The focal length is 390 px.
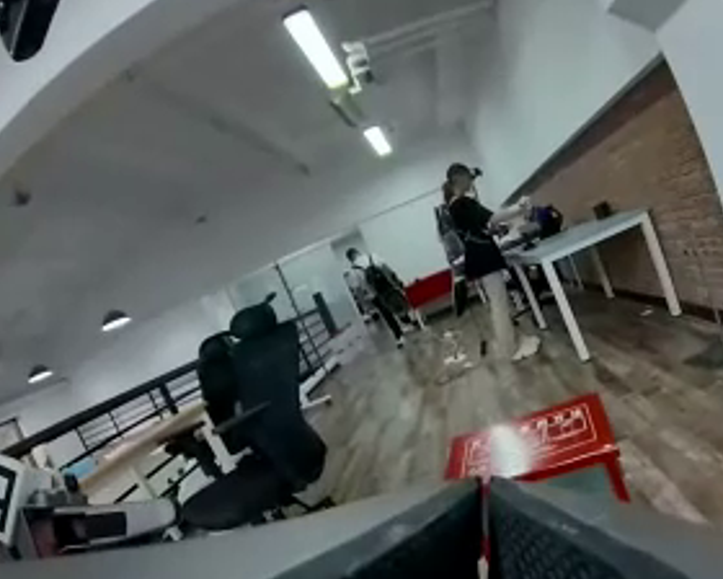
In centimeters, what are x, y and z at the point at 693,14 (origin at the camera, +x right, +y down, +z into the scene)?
(106.5, -99.4, 85.7)

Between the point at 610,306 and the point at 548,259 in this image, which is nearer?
the point at 548,259

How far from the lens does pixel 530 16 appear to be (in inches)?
88.66

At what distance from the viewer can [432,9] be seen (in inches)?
124.49

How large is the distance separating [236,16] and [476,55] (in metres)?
2.62

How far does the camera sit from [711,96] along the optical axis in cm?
93.9

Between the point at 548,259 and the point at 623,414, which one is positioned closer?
the point at 623,414

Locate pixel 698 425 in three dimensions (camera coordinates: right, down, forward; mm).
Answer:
(1206, 525, 1042)

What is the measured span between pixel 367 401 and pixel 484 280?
5.362 feet

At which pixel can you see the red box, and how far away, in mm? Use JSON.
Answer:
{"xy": [540, 445], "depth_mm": 684}

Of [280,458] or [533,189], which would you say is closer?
[280,458]

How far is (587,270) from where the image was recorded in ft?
11.60

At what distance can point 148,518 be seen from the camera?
0.949 feet

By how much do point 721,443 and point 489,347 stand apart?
2.59 meters

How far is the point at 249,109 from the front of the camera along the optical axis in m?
4.42

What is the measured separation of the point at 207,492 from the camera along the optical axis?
1.61 metres

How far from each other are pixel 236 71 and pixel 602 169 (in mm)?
3424

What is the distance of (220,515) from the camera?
1.35m
